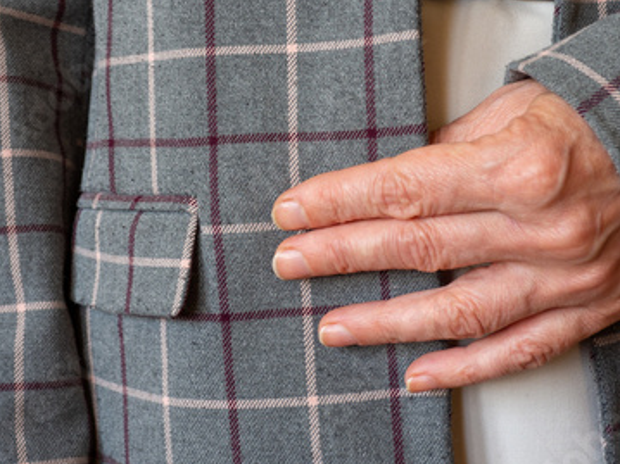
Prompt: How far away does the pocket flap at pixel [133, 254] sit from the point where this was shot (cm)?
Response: Approximately 41.0 centimeters

